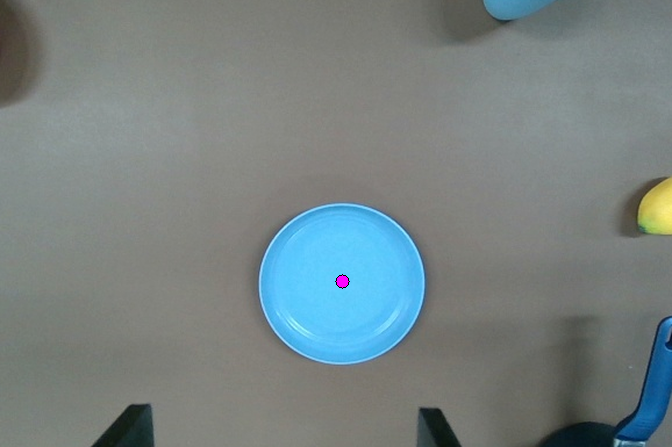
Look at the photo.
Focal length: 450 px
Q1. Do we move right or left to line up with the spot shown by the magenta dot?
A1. Right.

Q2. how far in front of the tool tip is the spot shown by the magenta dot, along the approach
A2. 39.3cm.

